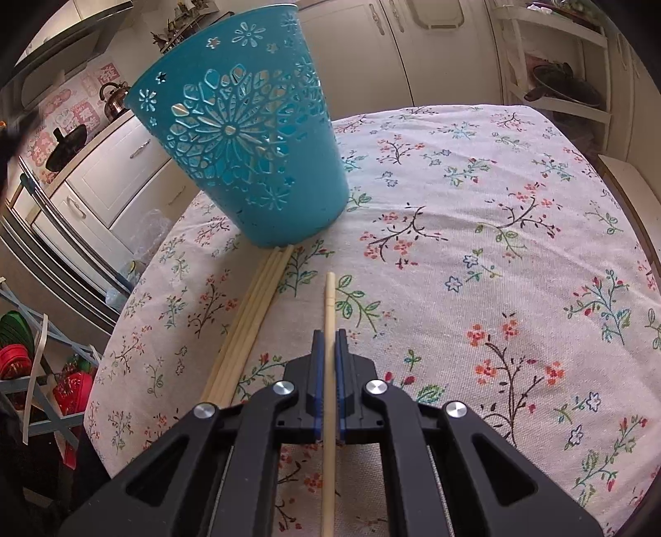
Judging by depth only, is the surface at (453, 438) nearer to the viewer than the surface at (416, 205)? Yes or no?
Yes.
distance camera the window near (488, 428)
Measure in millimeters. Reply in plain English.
I don't see the window anywhere in the frame.
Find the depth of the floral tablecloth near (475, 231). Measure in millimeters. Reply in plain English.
The range from the camera to the floral tablecloth near (475, 231) is 139mm.
